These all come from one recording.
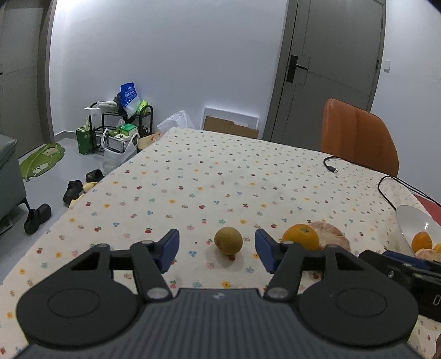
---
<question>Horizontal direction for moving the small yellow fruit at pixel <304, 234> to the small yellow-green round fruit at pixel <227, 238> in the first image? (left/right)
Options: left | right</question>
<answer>left</answer>
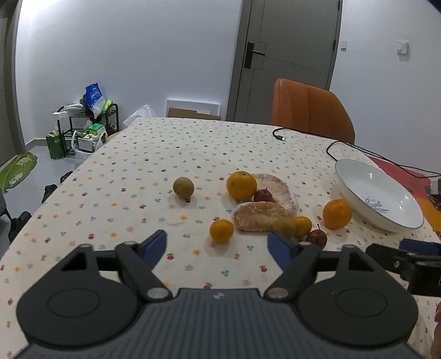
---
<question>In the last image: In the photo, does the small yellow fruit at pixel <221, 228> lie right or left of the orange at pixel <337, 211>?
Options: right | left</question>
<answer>left</answer>
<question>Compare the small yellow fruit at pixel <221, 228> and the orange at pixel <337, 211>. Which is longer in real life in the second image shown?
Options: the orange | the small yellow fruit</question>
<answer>the orange</answer>
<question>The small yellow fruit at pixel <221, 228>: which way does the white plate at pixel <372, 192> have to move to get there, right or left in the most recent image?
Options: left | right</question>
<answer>left</answer>
